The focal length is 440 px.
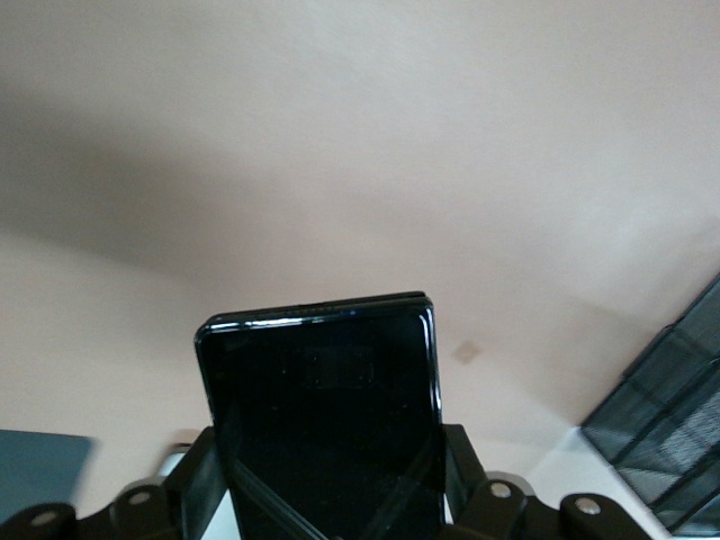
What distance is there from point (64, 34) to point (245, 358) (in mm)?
210

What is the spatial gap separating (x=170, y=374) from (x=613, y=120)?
419 millimetres

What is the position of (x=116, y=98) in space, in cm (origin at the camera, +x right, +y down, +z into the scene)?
(-13.9, -9.9, 24.3)

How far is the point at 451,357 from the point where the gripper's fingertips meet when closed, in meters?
0.300

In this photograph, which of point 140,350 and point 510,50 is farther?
point 140,350

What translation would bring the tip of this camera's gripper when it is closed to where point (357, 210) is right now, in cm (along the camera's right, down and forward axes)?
(0.6, -11.0, 16.3)

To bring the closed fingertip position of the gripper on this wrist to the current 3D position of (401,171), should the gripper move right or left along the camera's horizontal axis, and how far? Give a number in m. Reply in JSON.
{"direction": "right", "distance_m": 0.038}

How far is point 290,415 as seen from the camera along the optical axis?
136mm

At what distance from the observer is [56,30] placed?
0.723 feet

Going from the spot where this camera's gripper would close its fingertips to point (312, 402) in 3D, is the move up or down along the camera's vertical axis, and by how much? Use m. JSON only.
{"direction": "up", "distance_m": 0.023}

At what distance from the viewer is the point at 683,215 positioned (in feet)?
1.477

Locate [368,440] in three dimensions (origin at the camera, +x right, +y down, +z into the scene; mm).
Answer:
(2, 52, 137)

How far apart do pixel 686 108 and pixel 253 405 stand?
441 mm

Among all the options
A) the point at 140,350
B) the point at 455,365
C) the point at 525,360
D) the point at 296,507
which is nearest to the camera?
the point at 296,507

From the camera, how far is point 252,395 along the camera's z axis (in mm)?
134

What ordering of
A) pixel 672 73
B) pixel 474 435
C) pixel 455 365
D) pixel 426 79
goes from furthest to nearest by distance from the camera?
1. pixel 474 435
2. pixel 455 365
3. pixel 672 73
4. pixel 426 79

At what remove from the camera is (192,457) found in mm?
131

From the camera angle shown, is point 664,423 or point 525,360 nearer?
point 525,360

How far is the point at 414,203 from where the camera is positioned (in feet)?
1.114

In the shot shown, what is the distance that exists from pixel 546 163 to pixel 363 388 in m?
0.301

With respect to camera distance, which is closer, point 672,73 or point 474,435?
point 672,73

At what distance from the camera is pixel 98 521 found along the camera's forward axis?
4.20 inches

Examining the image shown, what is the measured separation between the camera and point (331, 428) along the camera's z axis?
5.37 inches

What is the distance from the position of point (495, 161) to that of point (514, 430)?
0.373m

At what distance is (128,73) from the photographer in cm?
23.9

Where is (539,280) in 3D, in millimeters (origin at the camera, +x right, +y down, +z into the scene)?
(174, 6, 430)

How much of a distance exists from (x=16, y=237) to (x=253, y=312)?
0.726ft
